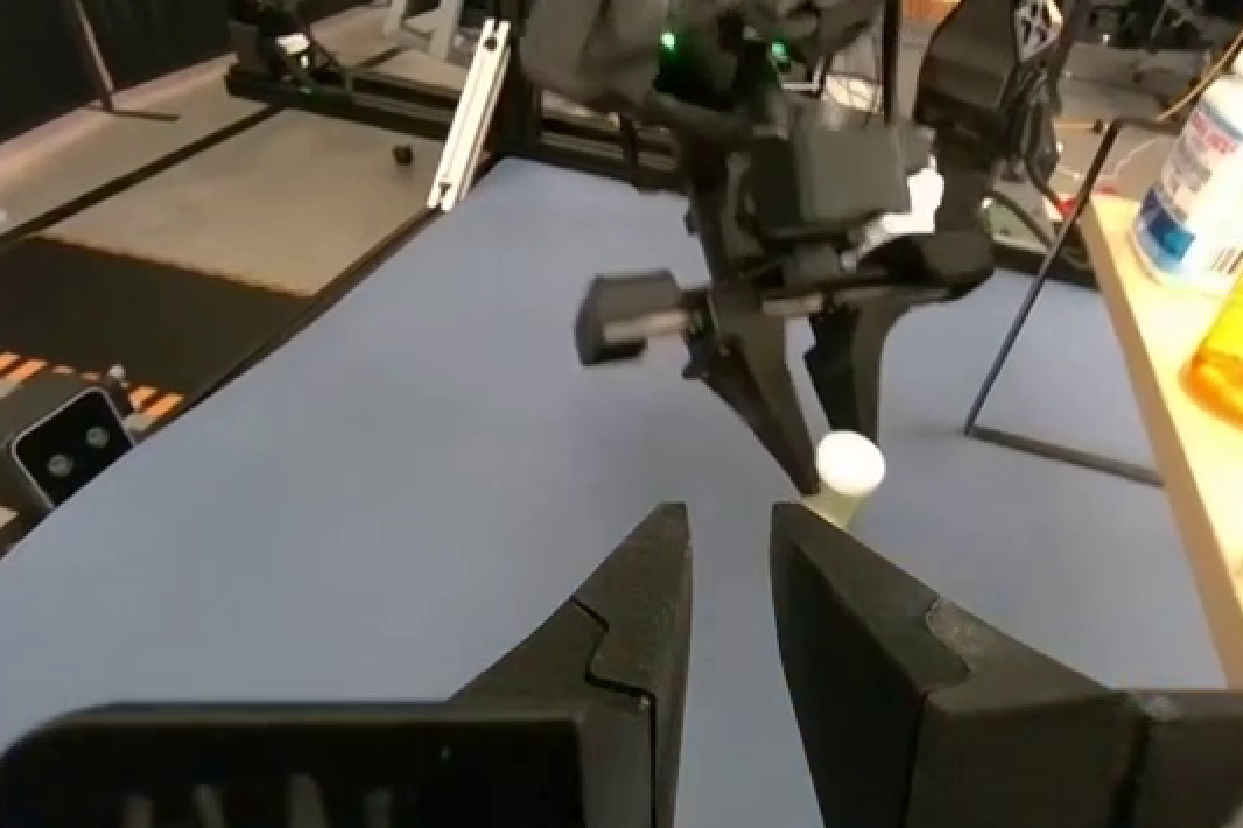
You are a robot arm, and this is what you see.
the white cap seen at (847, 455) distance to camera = 11.9 inches
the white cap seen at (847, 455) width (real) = 1.1 inches
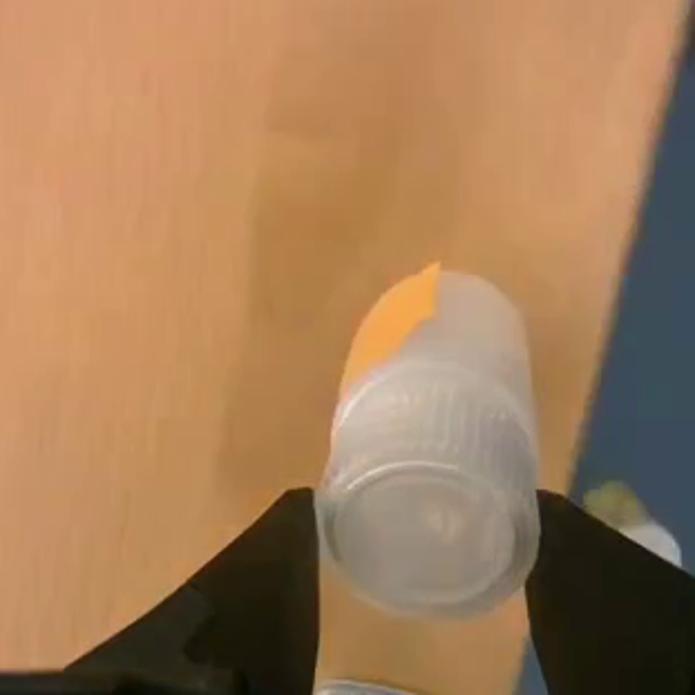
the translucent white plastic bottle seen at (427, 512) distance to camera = 4.0 inches
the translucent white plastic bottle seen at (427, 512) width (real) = 1.2 inches
